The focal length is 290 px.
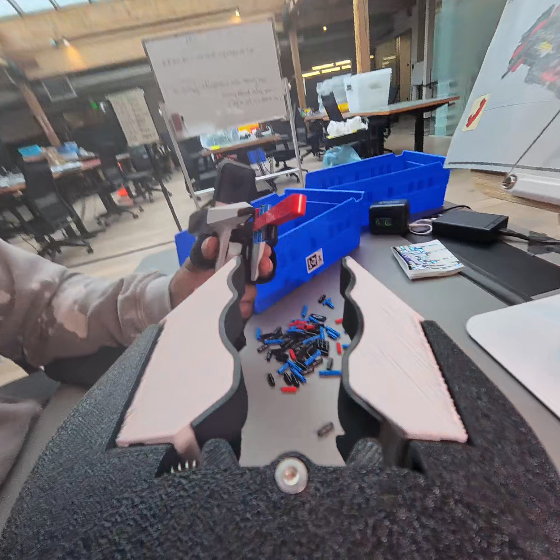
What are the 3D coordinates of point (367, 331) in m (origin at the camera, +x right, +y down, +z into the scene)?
(0.027, 0.016, 0.088)

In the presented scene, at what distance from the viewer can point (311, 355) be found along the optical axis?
0.339 metres

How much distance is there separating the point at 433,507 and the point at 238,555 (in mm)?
32

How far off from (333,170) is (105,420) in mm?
802

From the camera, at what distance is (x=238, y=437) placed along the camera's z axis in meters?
0.268

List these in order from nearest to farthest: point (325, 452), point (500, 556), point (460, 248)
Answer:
point (500, 556) < point (325, 452) < point (460, 248)

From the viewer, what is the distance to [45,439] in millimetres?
323

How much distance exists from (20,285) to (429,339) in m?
0.476

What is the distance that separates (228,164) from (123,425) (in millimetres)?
328

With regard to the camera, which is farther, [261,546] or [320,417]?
[320,417]

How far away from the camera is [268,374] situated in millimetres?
326

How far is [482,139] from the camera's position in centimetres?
27.9

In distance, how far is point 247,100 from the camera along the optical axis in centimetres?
227.3

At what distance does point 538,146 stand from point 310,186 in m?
0.602

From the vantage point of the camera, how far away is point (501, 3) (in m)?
3.789

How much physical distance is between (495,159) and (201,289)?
11.51 inches

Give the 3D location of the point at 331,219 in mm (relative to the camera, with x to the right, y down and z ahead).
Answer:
(86, -99, 478)

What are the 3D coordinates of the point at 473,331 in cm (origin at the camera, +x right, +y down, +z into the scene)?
(21.6, 5.8, 31.1)

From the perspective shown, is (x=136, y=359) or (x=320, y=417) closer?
(x=136, y=359)

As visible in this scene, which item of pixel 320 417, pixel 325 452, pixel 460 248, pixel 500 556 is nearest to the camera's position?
pixel 500 556

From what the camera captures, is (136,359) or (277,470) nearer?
(277,470)

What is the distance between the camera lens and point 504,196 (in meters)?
0.255

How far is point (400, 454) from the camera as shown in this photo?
0.062m
